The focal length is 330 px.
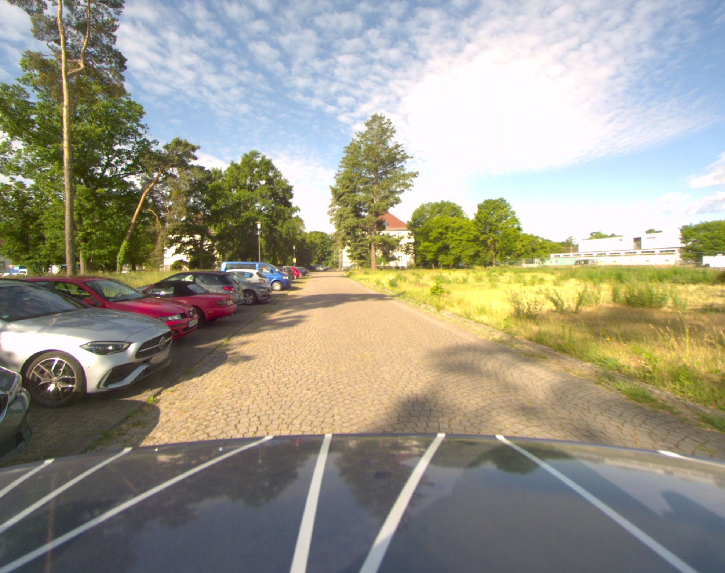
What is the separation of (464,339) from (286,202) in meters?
72.4

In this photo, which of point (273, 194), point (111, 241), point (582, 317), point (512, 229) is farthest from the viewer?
point (273, 194)

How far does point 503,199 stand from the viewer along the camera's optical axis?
53735 mm

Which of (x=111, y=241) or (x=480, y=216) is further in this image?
(x=480, y=216)

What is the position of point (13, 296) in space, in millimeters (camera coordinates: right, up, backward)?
(-5027, -151, -4326)

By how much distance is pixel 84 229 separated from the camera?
4046cm

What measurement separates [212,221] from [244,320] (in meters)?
58.5

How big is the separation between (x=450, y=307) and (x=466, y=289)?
24.8ft

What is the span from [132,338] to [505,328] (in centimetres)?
731

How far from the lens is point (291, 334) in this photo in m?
8.19

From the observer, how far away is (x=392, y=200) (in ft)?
196

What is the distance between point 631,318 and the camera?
31.8 feet

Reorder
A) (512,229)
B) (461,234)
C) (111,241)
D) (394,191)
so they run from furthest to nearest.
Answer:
(461,234) > (394,191) > (512,229) > (111,241)

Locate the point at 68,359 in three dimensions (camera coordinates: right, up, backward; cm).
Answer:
(-333, -83, -350)

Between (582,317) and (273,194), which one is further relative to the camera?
(273,194)

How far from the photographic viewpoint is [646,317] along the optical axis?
9794mm

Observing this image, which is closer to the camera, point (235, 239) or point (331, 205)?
point (235, 239)

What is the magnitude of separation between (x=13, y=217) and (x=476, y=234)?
8065cm

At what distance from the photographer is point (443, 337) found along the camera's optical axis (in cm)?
792

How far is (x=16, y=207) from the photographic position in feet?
167

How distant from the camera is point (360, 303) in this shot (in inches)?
561

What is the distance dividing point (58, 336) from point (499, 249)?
2257 inches

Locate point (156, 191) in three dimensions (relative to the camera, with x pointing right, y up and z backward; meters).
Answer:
(-28.37, 12.93, -42.58)
